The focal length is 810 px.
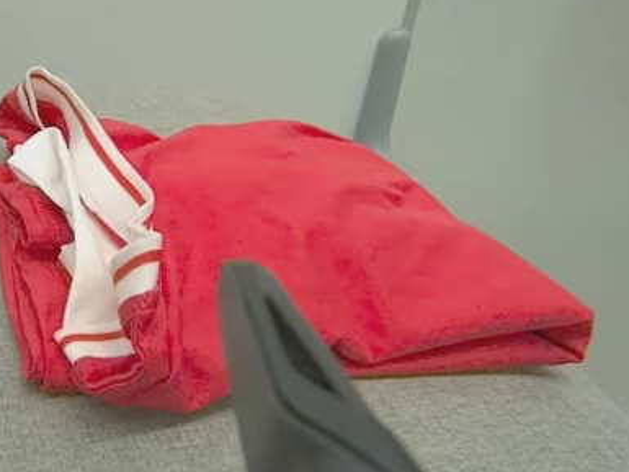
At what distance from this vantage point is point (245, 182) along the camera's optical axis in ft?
1.10

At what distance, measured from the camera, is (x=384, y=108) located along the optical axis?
1082 mm

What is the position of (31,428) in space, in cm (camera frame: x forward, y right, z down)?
(23.8, -8.4, 6.1)

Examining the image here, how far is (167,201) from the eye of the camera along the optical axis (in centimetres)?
31.1

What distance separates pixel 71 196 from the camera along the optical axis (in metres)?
0.29

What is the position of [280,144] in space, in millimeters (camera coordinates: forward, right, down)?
(384, -16, -41)

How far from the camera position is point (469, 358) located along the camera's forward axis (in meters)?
0.32

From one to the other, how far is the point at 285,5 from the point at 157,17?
0.500 ft

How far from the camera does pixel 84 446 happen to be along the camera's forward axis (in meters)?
0.24

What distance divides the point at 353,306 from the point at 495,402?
0.193 ft

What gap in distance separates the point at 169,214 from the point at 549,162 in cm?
145.5

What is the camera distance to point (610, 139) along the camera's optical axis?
1820 millimetres

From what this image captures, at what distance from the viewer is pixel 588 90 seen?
201.5cm

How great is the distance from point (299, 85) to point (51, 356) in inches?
31.27

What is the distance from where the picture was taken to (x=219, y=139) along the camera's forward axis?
374mm

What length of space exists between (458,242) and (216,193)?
0.10 meters

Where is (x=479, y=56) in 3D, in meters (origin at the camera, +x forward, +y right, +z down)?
(2.045, 0.350, -0.406)

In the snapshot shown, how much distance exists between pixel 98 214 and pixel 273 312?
8.04 inches
